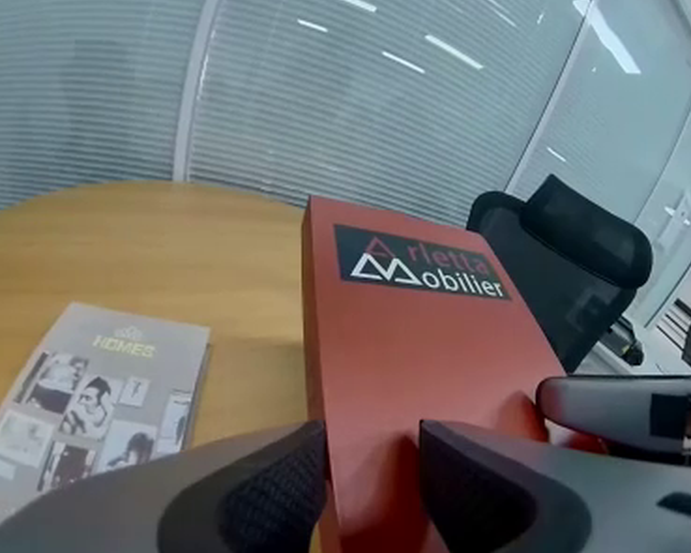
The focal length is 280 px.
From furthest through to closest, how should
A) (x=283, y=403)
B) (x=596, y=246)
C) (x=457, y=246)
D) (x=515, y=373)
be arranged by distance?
(x=596, y=246) > (x=283, y=403) > (x=457, y=246) > (x=515, y=373)

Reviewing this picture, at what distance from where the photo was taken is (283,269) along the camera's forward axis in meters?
0.519

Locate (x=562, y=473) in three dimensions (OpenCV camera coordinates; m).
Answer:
(0.049, 0.045, 0.046)

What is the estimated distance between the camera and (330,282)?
0.453ft

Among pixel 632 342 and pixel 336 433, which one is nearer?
pixel 336 433

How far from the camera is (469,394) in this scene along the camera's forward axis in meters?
0.119

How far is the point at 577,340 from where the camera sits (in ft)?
1.959

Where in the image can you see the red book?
(412, 422)

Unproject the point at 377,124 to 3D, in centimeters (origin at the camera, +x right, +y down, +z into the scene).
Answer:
(8.8, -44.9, 78.0)

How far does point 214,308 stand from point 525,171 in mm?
1111

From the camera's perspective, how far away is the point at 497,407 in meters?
0.118

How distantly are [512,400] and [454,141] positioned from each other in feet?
3.009

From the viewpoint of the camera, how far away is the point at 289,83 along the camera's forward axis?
0.684 m

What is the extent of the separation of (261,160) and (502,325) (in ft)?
2.646

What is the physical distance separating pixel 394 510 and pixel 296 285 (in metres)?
0.417

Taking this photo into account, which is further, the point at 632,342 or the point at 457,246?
the point at 632,342

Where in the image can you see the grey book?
[85, 394]

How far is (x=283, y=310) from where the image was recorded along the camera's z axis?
42.4 cm

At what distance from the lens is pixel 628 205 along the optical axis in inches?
43.73
